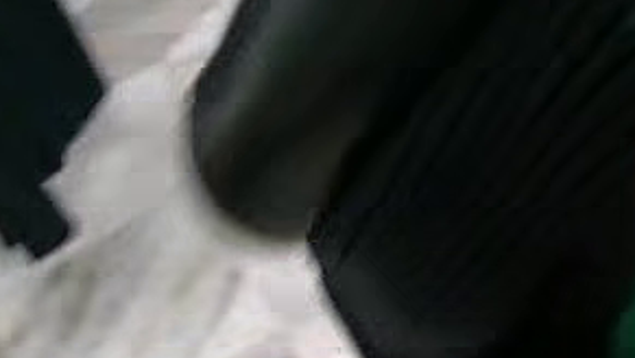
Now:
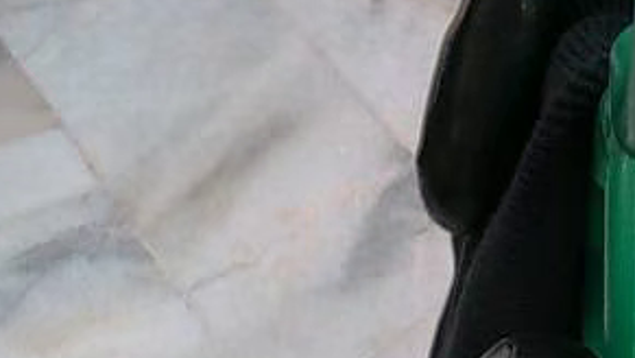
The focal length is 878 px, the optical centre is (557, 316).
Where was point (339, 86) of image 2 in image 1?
out of view
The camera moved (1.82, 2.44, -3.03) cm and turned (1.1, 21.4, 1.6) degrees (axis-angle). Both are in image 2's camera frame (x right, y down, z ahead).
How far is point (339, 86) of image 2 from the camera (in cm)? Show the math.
Match in image 1: out of view, so can't triangulate
Depth by eye ≈ 111.8 cm
